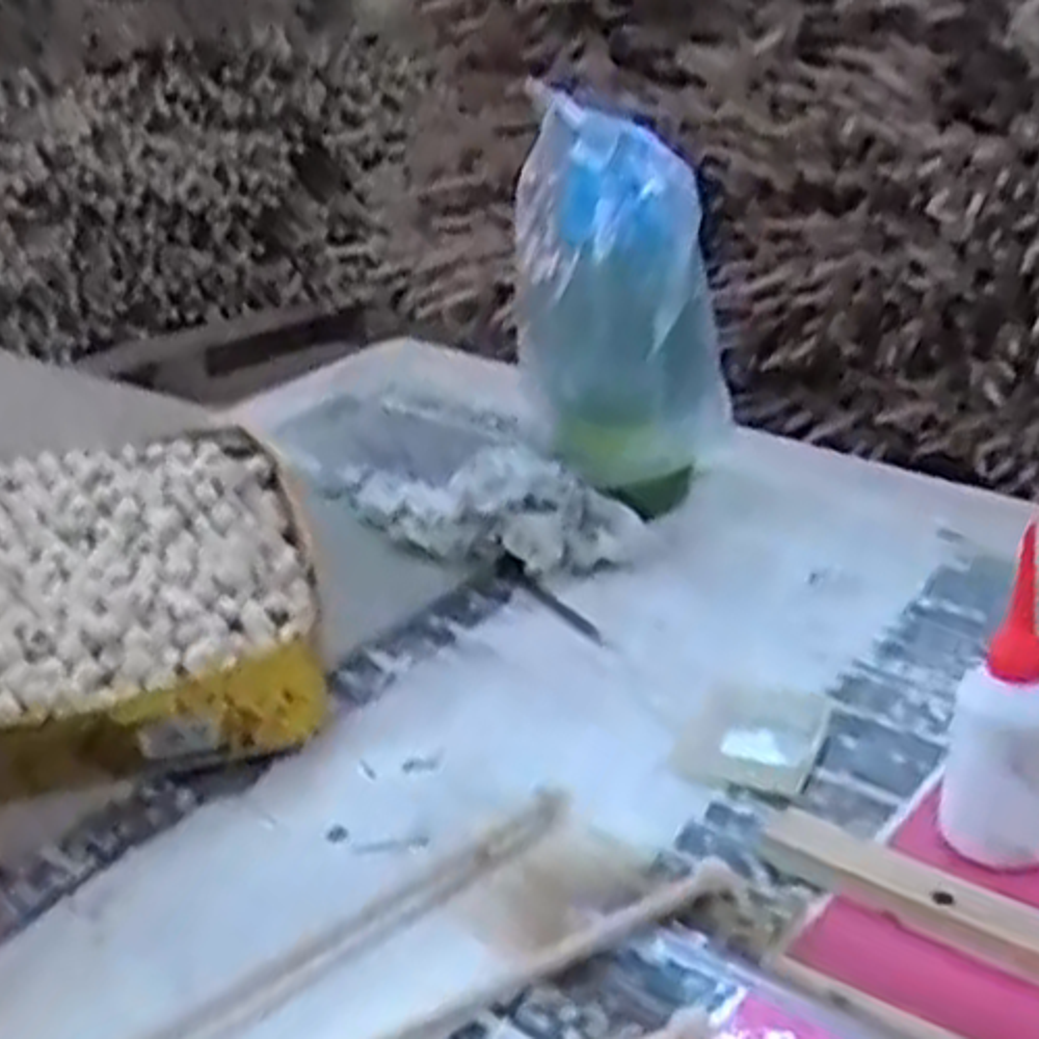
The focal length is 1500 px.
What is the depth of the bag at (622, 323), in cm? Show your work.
Edge pixels: (582, 104), (644, 516)
Actual size ≈ 30.2 cm
Size in pixels = √((644 - 582)² + (516 - 104)²) = 417 px
Depth = focal length · actual size / size in pixels = 1500 · 30.2 / 417 = 108.6 cm
